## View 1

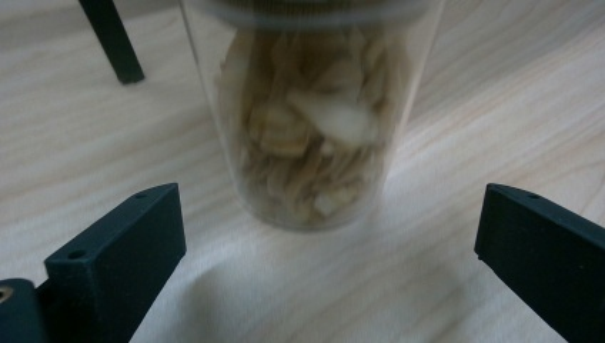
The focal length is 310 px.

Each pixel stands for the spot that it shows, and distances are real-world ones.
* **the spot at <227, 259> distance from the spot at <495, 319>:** 9.4 centimetres
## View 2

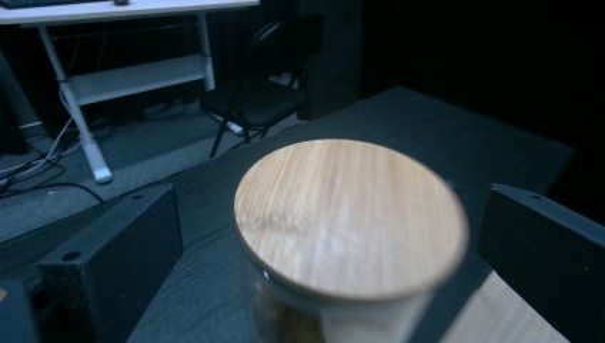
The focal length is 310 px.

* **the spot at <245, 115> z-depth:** 118.0 centimetres
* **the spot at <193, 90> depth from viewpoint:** 221.0 centimetres
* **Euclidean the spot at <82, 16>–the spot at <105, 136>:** 78.0 centimetres
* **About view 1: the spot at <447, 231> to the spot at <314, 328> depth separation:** 2.2 centimetres
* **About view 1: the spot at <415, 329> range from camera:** 9.9 centimetres
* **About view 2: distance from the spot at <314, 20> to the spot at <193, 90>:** 129.1 centimetres
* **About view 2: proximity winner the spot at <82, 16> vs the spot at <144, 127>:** the spot at <82, 16>
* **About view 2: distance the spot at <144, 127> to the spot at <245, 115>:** 104.1 centimetres
